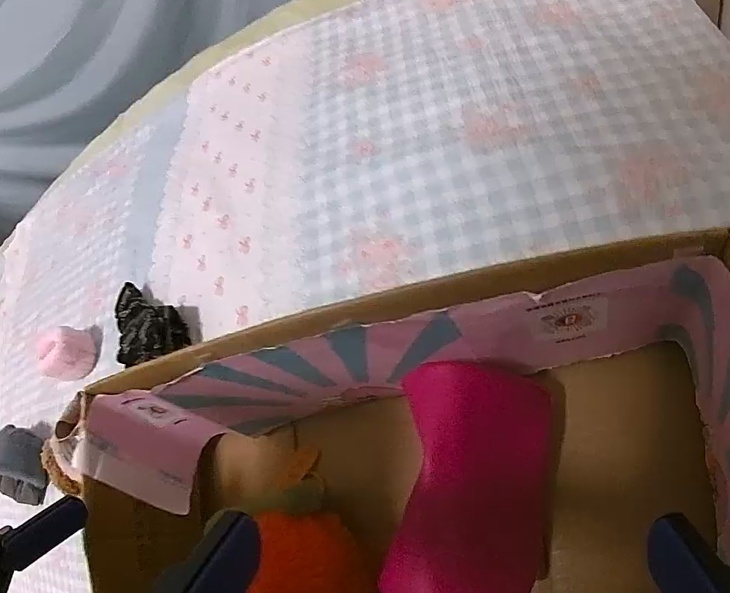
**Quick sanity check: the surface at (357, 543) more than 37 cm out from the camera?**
No

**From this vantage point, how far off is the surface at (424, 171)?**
About 29.0 cm

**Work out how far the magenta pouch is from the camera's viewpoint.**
About 15.6 cm

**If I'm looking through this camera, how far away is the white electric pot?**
This photo doesn't show any white electric pot.

